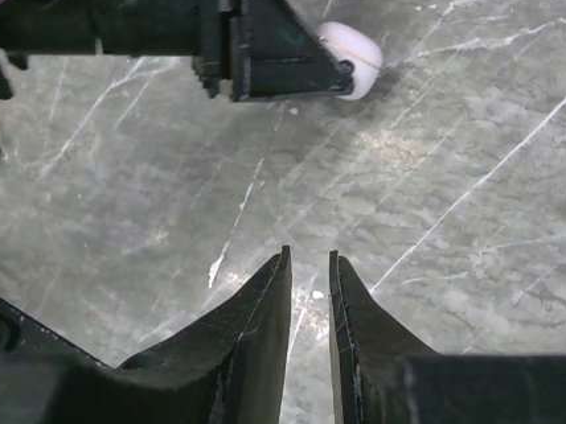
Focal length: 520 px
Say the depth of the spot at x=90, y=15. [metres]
about 0.280 metres
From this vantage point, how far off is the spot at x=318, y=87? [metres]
about 0.335 metres
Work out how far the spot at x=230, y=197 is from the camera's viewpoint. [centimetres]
about 42.1 centimetres
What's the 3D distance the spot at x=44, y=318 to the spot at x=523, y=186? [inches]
about 16.3 inches
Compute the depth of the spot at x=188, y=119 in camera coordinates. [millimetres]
about 440 millimetres
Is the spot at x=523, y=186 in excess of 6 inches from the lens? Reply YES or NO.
YES
